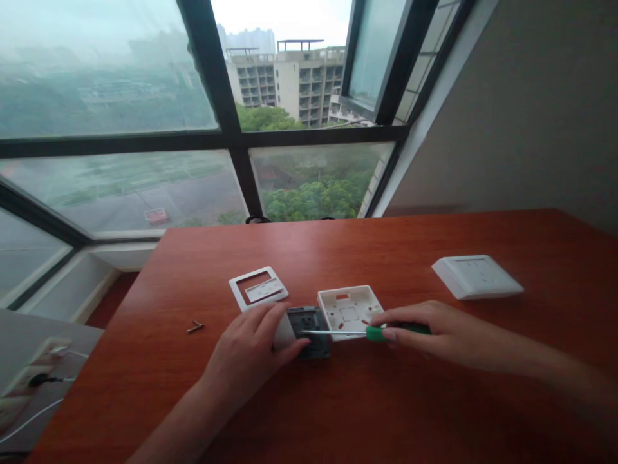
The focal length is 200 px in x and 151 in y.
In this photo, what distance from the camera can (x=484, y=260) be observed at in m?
0.40

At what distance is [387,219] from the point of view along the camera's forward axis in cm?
55.1

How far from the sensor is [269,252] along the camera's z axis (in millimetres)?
433

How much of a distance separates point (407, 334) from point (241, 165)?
27.47 inches

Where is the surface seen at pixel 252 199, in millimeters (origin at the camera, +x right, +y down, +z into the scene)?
(-227, -173, 785)

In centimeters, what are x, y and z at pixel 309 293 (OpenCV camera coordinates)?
(0.0, 14.2, 36.4)

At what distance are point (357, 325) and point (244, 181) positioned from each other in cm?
66.5

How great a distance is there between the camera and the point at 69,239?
89.2 cm

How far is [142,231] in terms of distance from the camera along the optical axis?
0.97m

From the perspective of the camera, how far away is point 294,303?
34.9cm

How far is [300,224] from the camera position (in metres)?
0.52

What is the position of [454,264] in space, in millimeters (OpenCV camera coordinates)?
(254, 76, 390)

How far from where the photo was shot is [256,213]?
85.5cm

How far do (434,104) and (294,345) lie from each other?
2.478 ft

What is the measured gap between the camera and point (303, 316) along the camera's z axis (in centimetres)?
31.3
